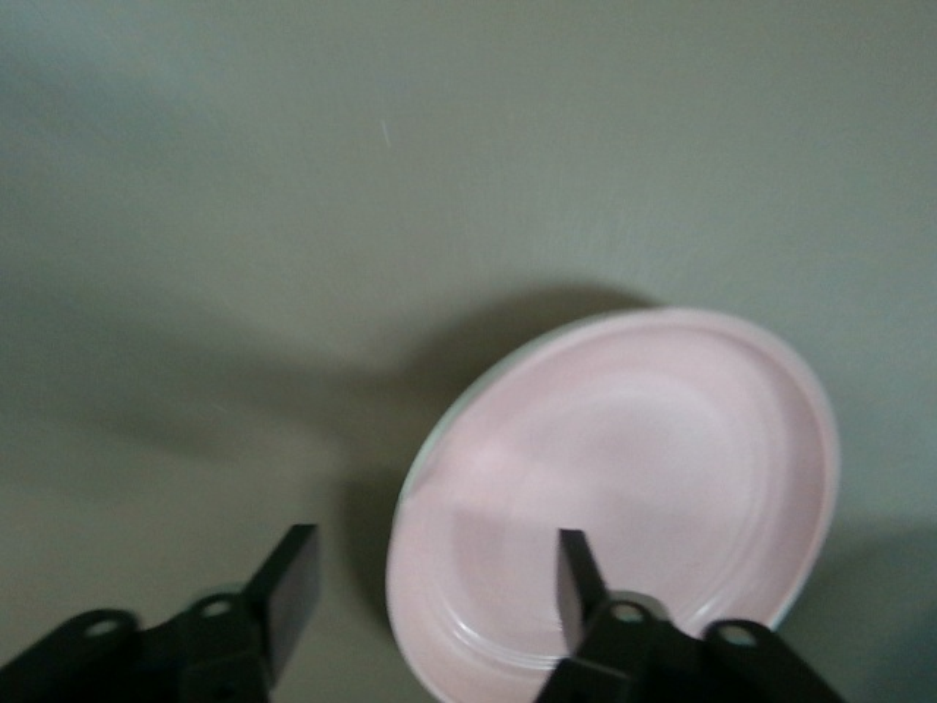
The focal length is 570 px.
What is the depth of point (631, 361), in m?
0.220
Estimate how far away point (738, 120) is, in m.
0.226
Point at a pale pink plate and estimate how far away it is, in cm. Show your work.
Position in the image: (644, 469)
Edge pixels: (387, 563), (834, 424)
Size in pixels = √((834 - 387)² + (563 - 424)²) = 468 px
Physical size ≈ 19.0 cm
Distance from the camera = focal length · physical size / size in pixels = 570 · 19.0 / 468 = 23.1 cm
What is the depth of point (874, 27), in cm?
22.7
